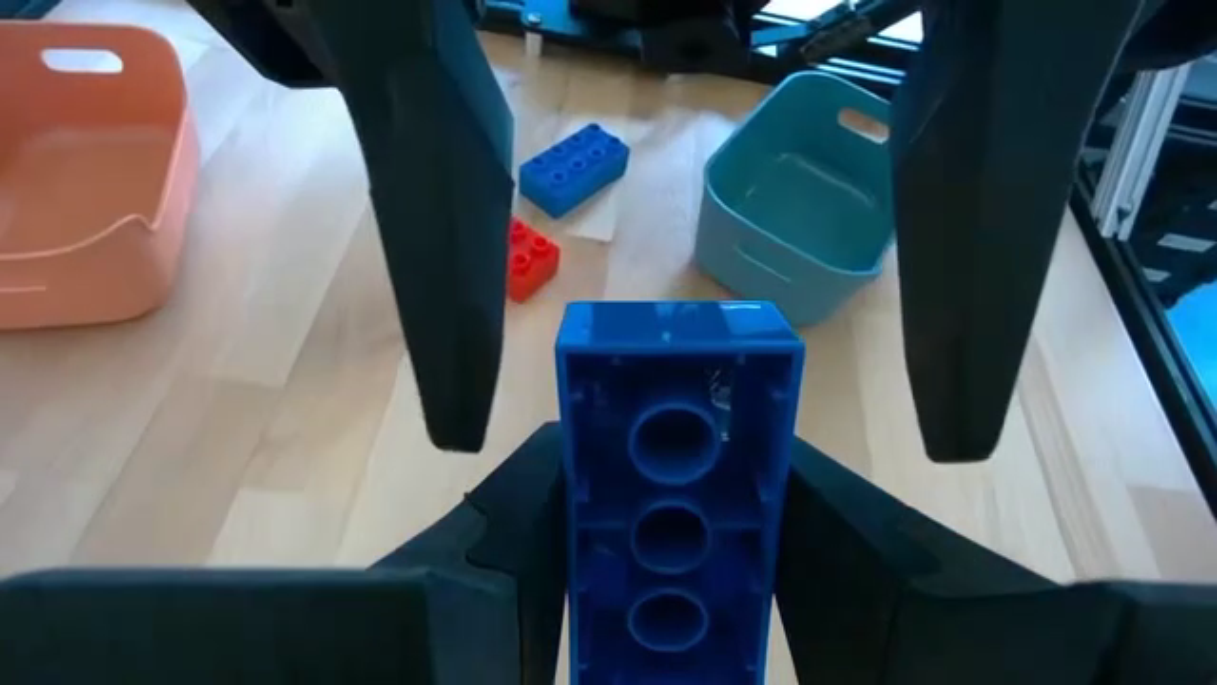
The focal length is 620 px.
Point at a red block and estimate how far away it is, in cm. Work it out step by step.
Position in the image: (535, 254)
Edge pixels: (531, 294), (535, 230)
Size in the image = sqrt((535 - 531)**2 + (294 - 230)**2) = 64 px
Physical size ~ 3.4 cm
Distance from the camera = focal length * physical size / size in the image = 620 * 3.4 / 64 = 32.9 cm
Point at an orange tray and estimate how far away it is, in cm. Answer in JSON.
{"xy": [99, 141], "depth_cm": 34.1}
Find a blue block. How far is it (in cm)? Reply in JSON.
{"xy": [677, 370], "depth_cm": 8.7}
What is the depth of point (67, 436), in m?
0.256
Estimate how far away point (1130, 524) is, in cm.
30.8
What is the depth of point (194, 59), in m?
0.399
